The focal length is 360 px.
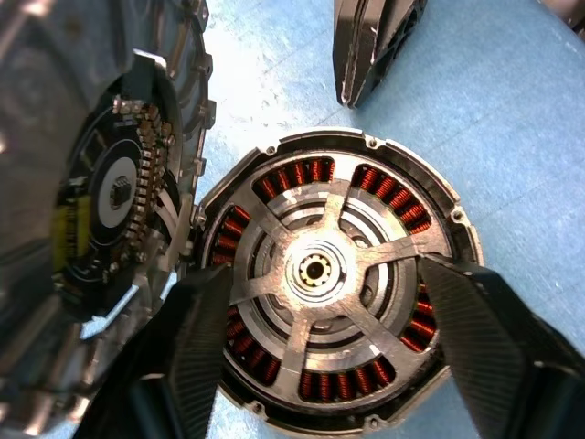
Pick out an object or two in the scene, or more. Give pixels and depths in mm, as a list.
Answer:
- rotor (320, 273): 111 mm

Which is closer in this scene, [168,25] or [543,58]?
[168,25]

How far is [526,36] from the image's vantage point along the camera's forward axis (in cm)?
13.6

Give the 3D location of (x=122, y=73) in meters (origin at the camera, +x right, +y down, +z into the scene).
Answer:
(-0.030, -0.027, 0.063)

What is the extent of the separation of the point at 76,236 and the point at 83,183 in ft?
0.035

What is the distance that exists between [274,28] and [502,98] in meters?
0.102

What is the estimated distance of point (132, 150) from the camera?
8.3cm

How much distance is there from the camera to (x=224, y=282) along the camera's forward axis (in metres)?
0.098

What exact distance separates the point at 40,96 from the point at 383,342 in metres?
0.098

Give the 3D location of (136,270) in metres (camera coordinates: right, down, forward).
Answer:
(-0.042, 0.012, 0.095)

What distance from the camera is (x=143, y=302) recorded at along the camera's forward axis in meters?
0.099

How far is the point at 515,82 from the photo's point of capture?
13.4 cm

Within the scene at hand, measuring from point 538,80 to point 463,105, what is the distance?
28 millimetres

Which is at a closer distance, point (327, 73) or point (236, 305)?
point (236, 305)

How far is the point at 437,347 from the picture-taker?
0.331 feet

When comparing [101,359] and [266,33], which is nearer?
[101,359]

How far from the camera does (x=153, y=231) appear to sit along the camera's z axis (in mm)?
101

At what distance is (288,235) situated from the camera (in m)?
0.115
